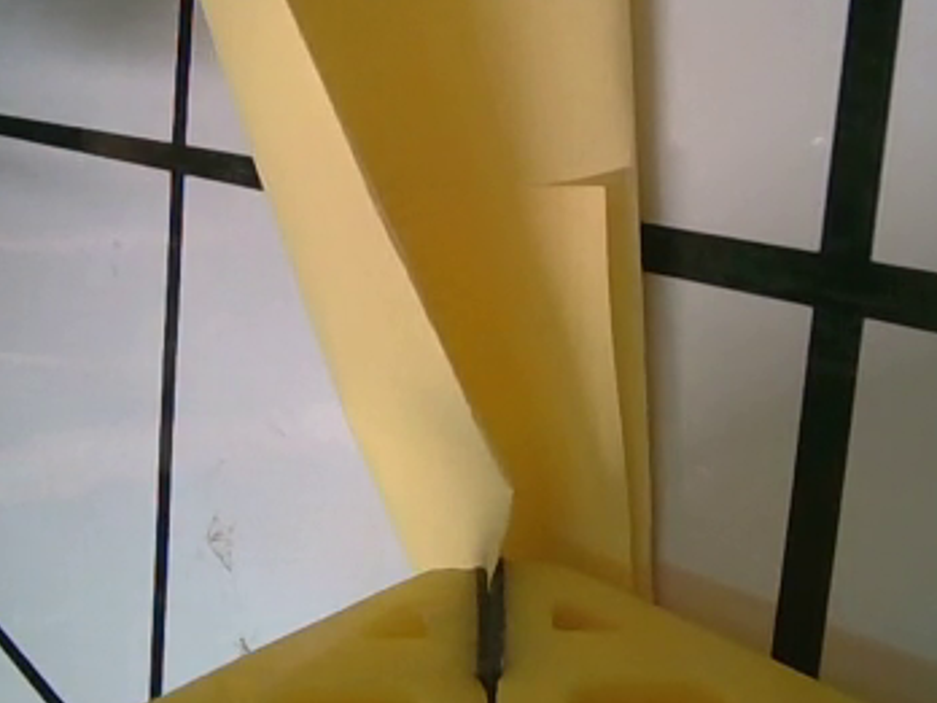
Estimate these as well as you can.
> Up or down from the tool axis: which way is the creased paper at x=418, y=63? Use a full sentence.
In the gripper frame, pointing straight at the creased paper at x=418, y=63 requires the gripper to move up.
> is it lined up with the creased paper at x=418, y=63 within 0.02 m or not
No.
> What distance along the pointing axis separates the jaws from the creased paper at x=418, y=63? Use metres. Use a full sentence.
To be level with the creased paper at x=418, y=63, the gripper must still advance 0.030 m.
